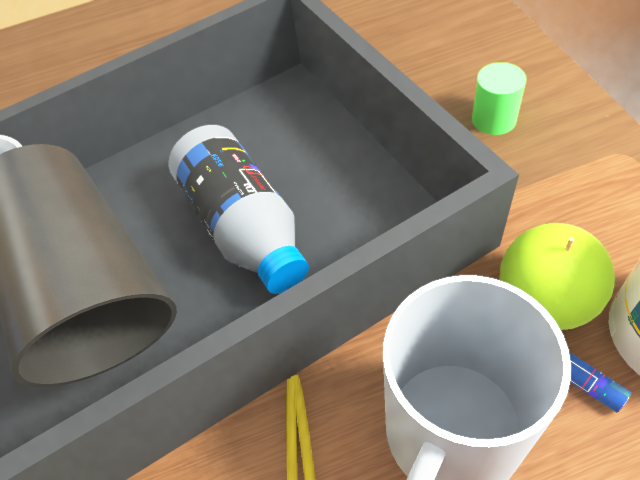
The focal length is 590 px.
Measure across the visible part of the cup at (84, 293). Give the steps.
Physical size ≈ 12.9 cm
Edge pixels: (55, 146), (100, 373)
Apparent size = sqrt((100 - 55)^2 + (373 - 146)^2) = 231 px
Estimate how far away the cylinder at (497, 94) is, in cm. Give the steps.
Physical size ≈ 5.3 cm
Edge pixels: (489, 133), (505, 63)
Apparent size = sqrt((505 - 489)^2 + (133 - 63)^2) = 72 px
Distance from the camera = focal length * physical size / apparent size = 590 * 5.3 / 72 = 43.4 cm
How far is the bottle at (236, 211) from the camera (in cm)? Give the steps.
Physical size ≈ 5.1 cm
Edge pixels: (208, 230), (273, 188)
Apparent size = sqrt((273 - 208)^2 + (230 - 188)^2) = 77 px
Distance from the camera = focal length * physical size / apparent size = 590 * 5.1 / 77 = 39.1 cm
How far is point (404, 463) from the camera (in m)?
0.307
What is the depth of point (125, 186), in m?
0.463
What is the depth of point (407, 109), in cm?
39.2
